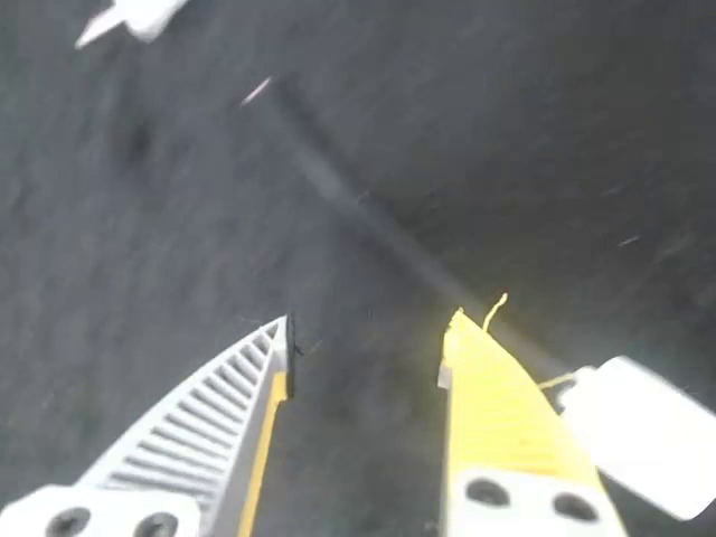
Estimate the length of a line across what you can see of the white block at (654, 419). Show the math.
Real span: about 3.6 cm
Edges: (614, 480), (676, 387)
Span in the image = sqrt((676 - 614)^2 + (480 - 387)^2) = 112 px
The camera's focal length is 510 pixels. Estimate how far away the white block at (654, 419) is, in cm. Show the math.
Depth = focal length * real span / span in the image = 510 * 3.6 / 112 = 16.4 cm
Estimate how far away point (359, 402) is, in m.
0.165
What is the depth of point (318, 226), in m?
0.149
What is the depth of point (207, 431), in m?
0.090
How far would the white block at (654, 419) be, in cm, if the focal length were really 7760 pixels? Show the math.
Depth = focal length * real span / span in the image = 7760 * 3.6 / 112 = 249.4 cm
